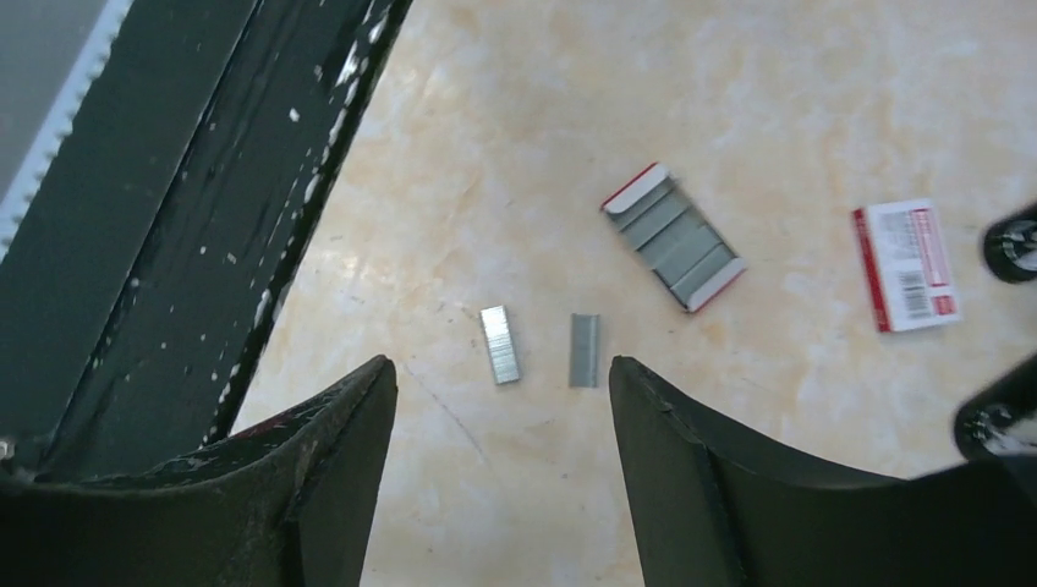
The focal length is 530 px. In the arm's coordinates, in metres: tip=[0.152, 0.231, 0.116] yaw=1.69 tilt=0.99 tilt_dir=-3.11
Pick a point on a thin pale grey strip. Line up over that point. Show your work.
Thin pale grey strip: pixel (585, 321)
Spot straight below the gripper: (481, 365)
Error right in the picture ≈ 0.052 m
Error up in the picture ≈ 0.022 m
Picture right, in the arm's axes = (cos(yaw), sin(yaw)) = (cos(1.69), sin(1.69)) = (-0.119, 0.993)
Picture up, in the arm's axes = (-sin(yaw), cos(yaw)) = (-0.993, -0.119)
Move = error right · picture right + error up · picture up = 0.052 · (-0.119, 0.993) + 0.022 · (-0.993, -0.119) = (-0.028, 0.049) m
Target = tip + move = (0.152, 0.231) + (-0.028, 0.049) = (0.124, 0.280) m
Distance to move = √((-0.028)² + 0.049²) = 0.056 m
Lined up before the move (within 0.02 m)? 0.056 ≥ 0.02, so no
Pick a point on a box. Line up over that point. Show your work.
Box: pixel (916, 302)
Spot straight below the gripper: (481, 365)
Error right in the picture ≈ 0.226 m
Error up in the picture ≈ 0.032 m
Picture right, in the arm's axes = (cos(yaw), sin(yaw)) = (cos(1.69), sin(1.69)) = (-0.119, 0.993)
Picture up, in the arm's axes = (-sin(yaw), cos(yaw)) = (-0.993, -0.119)
Move = error right · picture right + error up · picture up = 0.226 · (-0.119, 0.993) + 0.032 · (-0.993, -0.119) = (-0.059, 0.221) m
Target = tip + move = (0.152, 0.231) + (-0.059, 0.221) = (0.093, 0.452) m
Distance to move = √((-0.059)² + 0.221²) = 0.229 m
Lined up before the move (within 0.02 m)? 0.229 ≥ 0.02, so no
